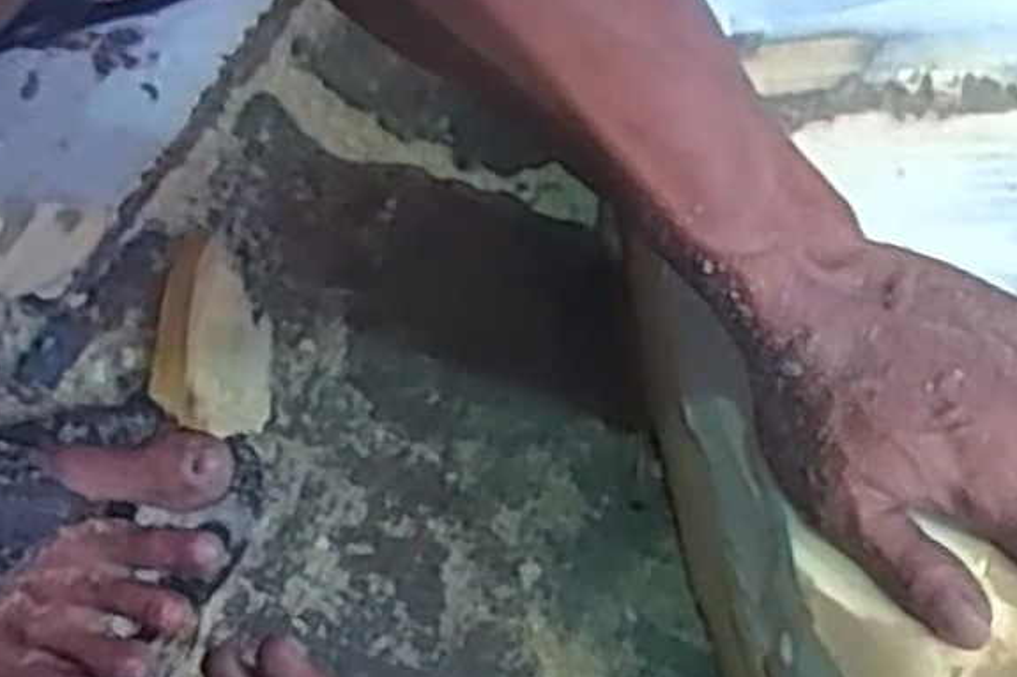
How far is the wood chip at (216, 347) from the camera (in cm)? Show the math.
Endpoints: (220, 238), (190, 429)
Physical size: about 8.8 cm
Apparent size = sqrt((220 - 190)^2 + (429 - 238)^2) = 193 px
Focal length: about 1400 px
Distance from the camera = focal length * physical size / apparent size = 1400 * 8.8 / 193 = 63.8 cm
